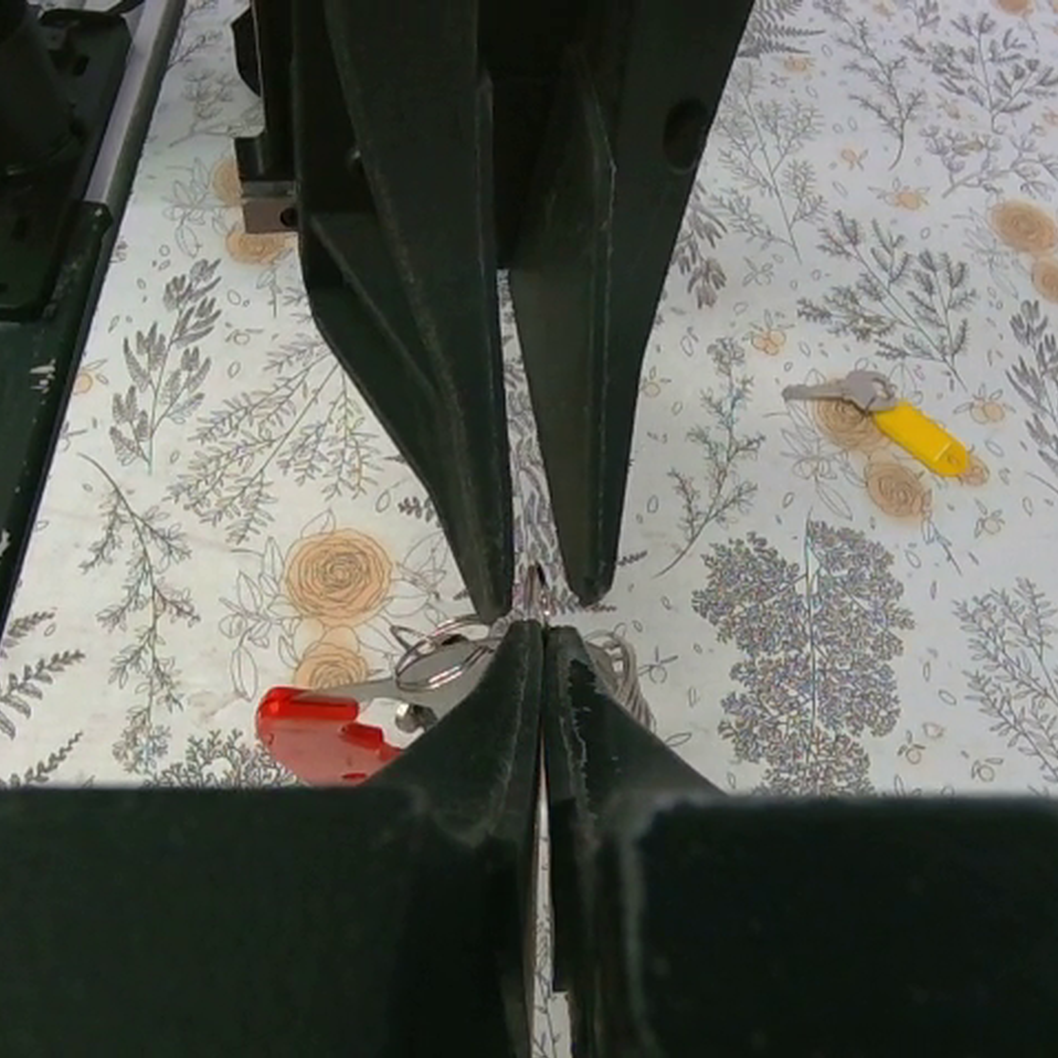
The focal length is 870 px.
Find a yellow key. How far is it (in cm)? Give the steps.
Position in the image: (906, 425)
Edges: (886, 409), (964, 470)
Size in the image = √((964 − 886)² + (470 − 409)²) = 99 px
Actual size ≈ 4.4 cm
Depth = focal length × actual size ÷ size in the image = 870 × 4.4 ÷ 99 = 38.7 cm
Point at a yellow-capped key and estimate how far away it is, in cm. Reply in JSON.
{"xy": [862, 387], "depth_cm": 39.3}
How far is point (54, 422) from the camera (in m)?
0.34
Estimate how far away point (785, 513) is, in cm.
36.2
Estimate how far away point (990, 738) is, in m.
0.33
